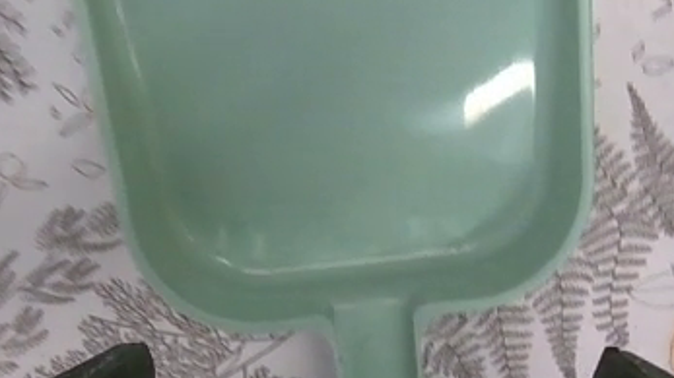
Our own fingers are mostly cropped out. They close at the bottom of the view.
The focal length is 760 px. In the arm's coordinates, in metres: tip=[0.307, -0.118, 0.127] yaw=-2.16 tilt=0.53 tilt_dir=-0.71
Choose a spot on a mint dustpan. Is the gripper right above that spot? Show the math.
Mint dustpan: at (342, 59)
Spot straight below the gripper: (353, 214)
Gap right in the picture ~ -0.003 m
Gap up in the picture ~ 0.050 m
Picture right, in the arm's axes = (cos(yaw), sin(yaw)) = (cos(-2.16), sin(-2.16)) = (-0.556, -0.831)
Picture up, in the arm's axes = (-sin(yaw), cos(yaw)) = (0.831, -0.556)
Move = gap right * picture right + gap up * picture up = -0.003 * (-0.556, -0.831) + 0.050 * (0.831, -0.556) = (0.043, -0.025) m
Target = tip + move = (0.307, -0.118) + (0.043, -0.025) = (0.350, -0.143) m
Distance to move = sqrt(0.043**2 + (-0.025)**2) = 0.050 m
Lined up (within 0.02 m)? 0.050 >= 0.02, so no
